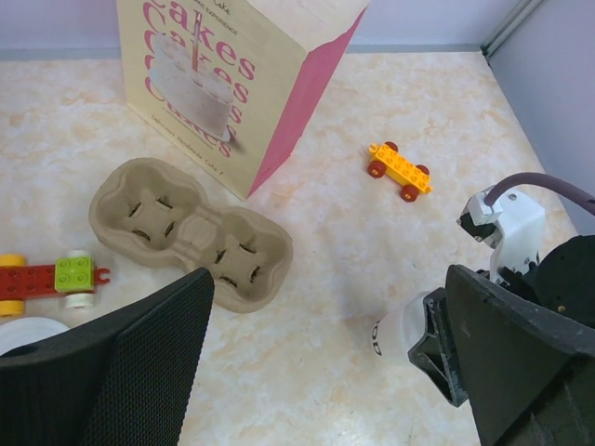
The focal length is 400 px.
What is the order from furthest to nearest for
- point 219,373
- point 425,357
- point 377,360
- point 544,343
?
1. point 377,360
2. point 219,373
3. point 425,357
4. point 544,343

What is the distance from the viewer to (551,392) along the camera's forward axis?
2.91 inches

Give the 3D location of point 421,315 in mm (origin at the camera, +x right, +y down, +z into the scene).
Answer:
(132, 99, 419)

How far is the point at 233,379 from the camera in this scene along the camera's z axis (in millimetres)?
472

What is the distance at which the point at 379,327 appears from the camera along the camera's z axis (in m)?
0.491

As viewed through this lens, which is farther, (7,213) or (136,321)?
(7,213)

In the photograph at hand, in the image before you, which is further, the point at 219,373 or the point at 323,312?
the point at 323,312

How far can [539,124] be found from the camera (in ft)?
2.654

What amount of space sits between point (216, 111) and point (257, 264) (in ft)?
0.595

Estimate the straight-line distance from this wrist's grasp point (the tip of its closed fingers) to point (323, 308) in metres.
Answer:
0.394

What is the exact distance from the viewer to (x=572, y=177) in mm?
740

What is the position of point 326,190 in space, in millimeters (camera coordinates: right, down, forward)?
(45, -49, 601)

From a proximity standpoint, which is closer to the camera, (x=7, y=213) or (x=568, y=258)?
(x=568, y=258)

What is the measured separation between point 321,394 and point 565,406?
45.7cm

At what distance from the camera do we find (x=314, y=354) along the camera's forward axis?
506 millimetres

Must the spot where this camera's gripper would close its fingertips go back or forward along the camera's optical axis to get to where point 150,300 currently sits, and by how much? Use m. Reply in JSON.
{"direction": "back", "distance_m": 0.036}

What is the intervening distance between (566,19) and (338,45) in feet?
2.056

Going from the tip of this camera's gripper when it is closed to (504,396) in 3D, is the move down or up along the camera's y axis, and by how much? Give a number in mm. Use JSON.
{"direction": "down", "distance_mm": 24}

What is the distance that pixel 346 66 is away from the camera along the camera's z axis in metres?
0.708

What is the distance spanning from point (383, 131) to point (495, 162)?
0.764 ft

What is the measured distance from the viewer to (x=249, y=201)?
0.562 metres

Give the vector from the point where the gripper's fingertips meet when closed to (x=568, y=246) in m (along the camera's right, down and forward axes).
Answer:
(0.146, -0.005, 0.073)

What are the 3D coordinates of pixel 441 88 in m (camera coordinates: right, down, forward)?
(0.279, -0.261, 0.758)

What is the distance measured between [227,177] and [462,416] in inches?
17.80

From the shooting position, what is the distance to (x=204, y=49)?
1.289 ft

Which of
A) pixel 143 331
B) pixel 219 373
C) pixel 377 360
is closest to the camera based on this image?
pixel 143 331

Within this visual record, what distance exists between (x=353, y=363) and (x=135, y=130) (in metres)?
0.424
